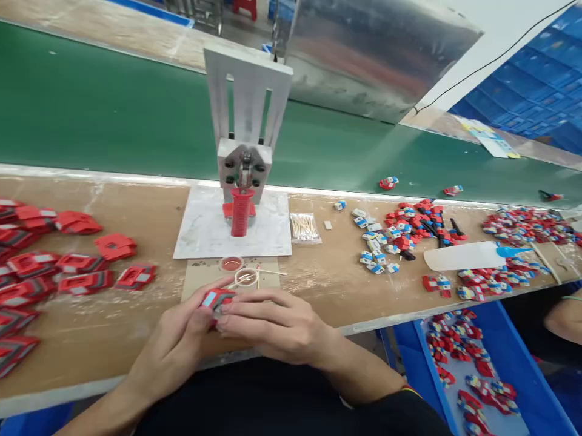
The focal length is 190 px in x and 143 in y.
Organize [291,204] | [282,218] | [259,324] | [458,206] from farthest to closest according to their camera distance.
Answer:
[458,206]
[291,204]
[282,218]
[259,324]

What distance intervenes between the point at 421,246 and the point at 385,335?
38.6 cm

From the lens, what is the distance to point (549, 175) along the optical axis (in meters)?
1.303

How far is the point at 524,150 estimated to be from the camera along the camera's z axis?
1430 mm

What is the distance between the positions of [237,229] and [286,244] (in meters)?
0.152

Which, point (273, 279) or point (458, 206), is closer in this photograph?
point (273, 279)

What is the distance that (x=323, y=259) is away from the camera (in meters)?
0.409

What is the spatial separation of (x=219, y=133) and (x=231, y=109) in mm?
40

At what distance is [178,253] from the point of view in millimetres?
343

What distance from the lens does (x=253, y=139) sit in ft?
0.781

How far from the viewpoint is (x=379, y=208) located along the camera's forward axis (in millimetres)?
532

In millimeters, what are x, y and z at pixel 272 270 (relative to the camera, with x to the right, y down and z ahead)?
(-34, 134, 369)

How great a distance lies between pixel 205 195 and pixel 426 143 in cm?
136.2

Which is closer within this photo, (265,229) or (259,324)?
(259,324)

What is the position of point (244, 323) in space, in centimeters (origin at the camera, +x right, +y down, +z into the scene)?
(-3.9, 12.1, 16.8)

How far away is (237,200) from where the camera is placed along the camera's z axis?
224 millimetres

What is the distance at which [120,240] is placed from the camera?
0.331 m

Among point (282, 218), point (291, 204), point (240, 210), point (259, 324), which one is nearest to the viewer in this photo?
point (259, 324)

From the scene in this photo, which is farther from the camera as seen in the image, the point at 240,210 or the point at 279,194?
the point at 279,194

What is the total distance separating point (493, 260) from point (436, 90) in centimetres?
140.7

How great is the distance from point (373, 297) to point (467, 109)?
233.3 cm

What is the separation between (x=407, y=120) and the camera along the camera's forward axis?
3.606 ft

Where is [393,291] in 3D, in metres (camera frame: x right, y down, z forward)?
(0.235, 0.224, 0.408)
